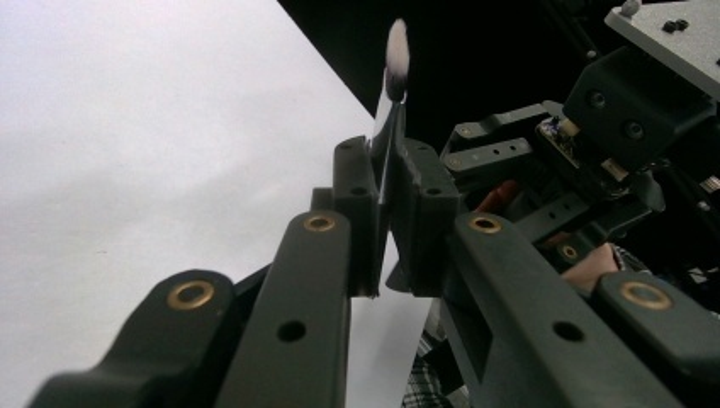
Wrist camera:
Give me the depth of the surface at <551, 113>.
approximately 19.1 cm
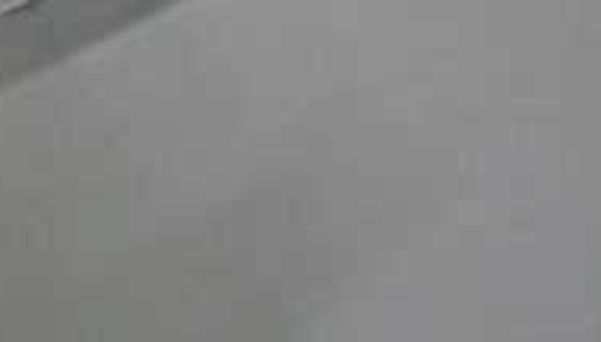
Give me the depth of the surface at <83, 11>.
approximately 23.0 cm
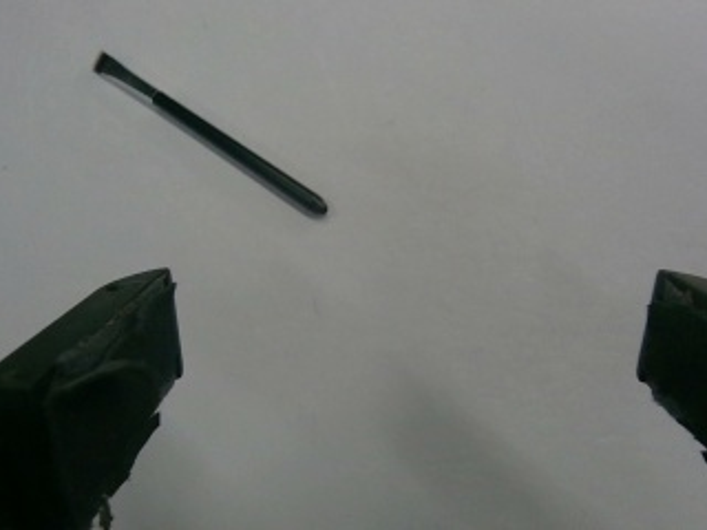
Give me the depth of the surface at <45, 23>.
approximately 26.1 cm
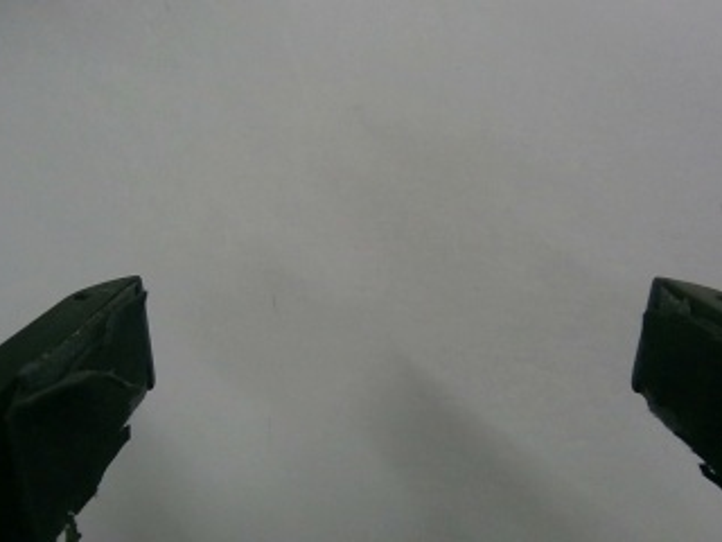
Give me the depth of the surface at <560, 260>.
approximately 17.4 cm
